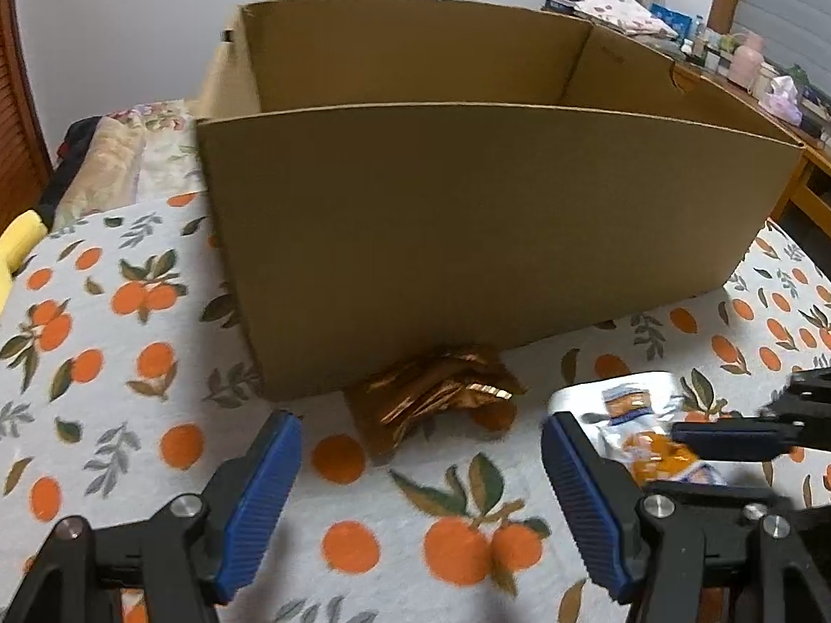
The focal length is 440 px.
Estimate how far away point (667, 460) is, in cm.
14.9
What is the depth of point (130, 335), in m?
0.18
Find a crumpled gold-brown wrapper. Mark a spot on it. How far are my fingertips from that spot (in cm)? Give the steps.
Where the fingertips would meet: pixel (423, 417), depth: about 13.1 cm
Crumpled gold-brown wrapper: pixel (442, 394), depth: about 16.3 cm
Ahead = object depth - fingertip depth = 16.3 - 13.1 = 3.2 cm
Right of the fingertips: about 0.7 cm
Down from the fingertips: about 0.0 cm
Total distance = sqrt(ahead^2 + right^2 + down^2) = sqrt(3.2^2 + 0.7^2 + 0.0^2) = 3.3 cm
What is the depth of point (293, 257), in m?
0.12
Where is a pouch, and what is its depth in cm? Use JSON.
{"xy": [634, 437], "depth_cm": 15.7}
